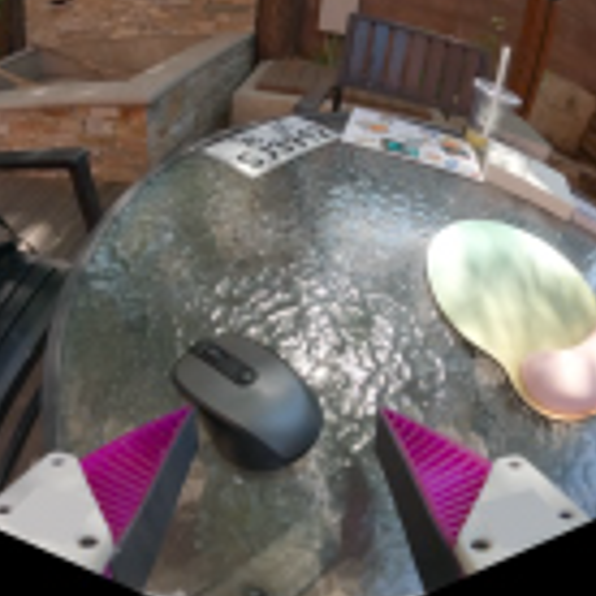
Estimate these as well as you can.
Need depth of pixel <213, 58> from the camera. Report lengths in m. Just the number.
1.850
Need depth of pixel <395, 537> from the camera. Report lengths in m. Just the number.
0.175
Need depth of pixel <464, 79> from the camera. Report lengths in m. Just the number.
0.991
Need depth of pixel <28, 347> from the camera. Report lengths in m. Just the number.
0.528
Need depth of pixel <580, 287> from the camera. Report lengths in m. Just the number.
0.340
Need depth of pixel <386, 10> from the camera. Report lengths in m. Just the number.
2.438
